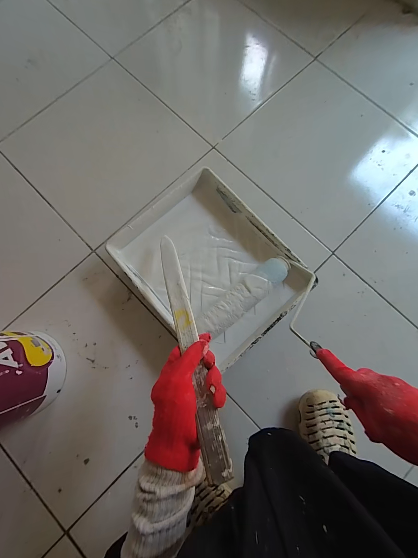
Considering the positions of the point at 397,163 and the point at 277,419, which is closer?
the point at 277,419

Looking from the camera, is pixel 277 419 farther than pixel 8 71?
No

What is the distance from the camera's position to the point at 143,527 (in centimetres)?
21.3

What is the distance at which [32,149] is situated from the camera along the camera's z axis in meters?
0.607

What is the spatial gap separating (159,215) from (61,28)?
707 millimetres

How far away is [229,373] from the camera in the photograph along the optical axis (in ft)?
1.568

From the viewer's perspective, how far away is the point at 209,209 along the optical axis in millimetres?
541

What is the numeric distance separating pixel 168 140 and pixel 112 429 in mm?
699

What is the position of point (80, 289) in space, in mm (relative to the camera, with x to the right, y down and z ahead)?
(-293, 26, 507)

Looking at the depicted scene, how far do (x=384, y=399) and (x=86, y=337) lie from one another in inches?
20.67

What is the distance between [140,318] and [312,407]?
0.390 m

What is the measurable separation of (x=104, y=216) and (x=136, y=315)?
0.257 meters

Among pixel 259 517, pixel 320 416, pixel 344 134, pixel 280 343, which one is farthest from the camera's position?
pixel 344 134

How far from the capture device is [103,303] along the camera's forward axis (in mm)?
501

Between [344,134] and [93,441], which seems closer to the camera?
[93,441]

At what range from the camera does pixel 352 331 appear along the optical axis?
49.2 cm

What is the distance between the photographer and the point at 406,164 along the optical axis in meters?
0.579

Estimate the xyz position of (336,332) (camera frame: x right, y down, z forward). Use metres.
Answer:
(0.281, 0.121, 0.492)

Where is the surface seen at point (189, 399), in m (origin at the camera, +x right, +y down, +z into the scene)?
(-0.021, 0.132, 0.238)

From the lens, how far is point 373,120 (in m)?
0.611

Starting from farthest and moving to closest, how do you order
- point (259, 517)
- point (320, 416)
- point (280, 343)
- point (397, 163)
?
point (397, 163) → point (280, 343) → point (320, 416) → point (259, 517)

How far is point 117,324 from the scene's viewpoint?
49.2 centimetres

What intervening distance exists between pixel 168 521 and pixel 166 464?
6.2 centimetres
